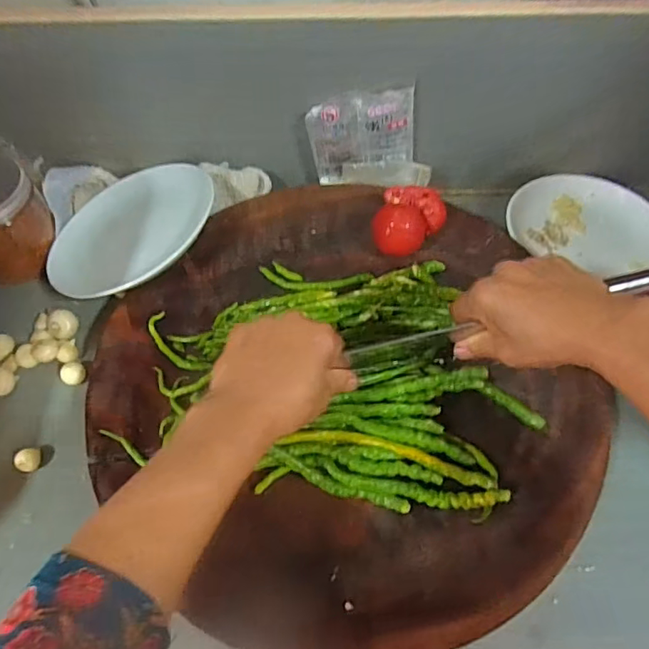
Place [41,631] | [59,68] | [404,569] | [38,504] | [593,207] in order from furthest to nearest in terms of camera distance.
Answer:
[593,207] → [59,68] → [38,504] → [404,569] → [41,631]

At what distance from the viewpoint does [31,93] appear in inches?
20.32

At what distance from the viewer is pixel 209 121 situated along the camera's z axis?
1.820 ft

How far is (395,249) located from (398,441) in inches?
7.33

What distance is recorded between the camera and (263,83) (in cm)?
53.6

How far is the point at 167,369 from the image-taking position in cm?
46.2

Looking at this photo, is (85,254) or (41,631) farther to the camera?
(85,254)

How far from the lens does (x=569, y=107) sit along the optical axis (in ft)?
1.860

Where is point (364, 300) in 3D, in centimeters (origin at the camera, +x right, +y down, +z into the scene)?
(3.7, -2.2, 48.8)

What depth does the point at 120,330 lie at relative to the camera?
19.09 inches

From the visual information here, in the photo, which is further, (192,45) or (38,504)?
(192,45)

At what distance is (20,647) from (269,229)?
402 mm

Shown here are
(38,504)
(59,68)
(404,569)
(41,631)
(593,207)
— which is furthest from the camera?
(593,207)

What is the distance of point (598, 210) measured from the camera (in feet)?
1.927

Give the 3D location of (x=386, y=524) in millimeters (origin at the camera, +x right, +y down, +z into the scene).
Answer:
(47, 153, 402)

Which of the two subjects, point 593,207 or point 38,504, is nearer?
point 38,504

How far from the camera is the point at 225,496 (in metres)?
0.290

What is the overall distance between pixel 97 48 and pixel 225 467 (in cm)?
43.0

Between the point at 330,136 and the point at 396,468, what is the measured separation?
0.325m

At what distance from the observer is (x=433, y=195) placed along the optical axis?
20.50 inches

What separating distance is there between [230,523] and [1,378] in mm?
259

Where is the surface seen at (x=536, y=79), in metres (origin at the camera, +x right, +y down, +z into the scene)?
(0.221, -0.255, 0.549)

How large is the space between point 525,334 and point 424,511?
16.3cm
